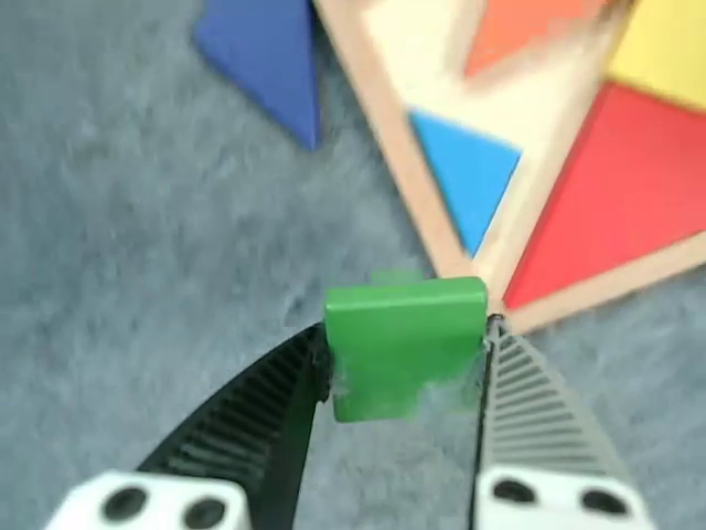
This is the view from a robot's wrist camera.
(1) Identify the one closer to the camera: pixel (475,190) or pixel (244,451). Reply in plain English.
Solution: Of pixel (244,451) and pixel (475,190), the one nearer the lens is pixel (244,451).
(2) Identify the one closer to the camera: pixel (276,222) or pixel (365,325). Reply in plain English.
Solution: Of pixel (365,325) and pixel (276,222), the one nearer the lens is pixel (365,325).
(3) Identify the one closer to the camera: pixel (108,307) or the dark blue triangle located at (265,54). Reply in plain English.
Solution: Of the dark blue triangle located at (265,54) and pixel (108,307), the one nearer the lens is the dark blue triangle located at (265,54).
